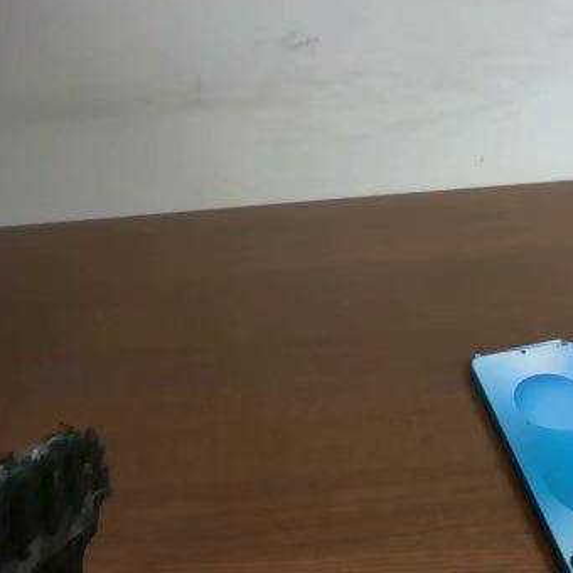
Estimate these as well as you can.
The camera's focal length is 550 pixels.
The phone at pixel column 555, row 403 is on the left or the right of the end effector?
Answer:
Right.
From where this photo was taken, how far away is the phone?
Answer:
32 centimeters.
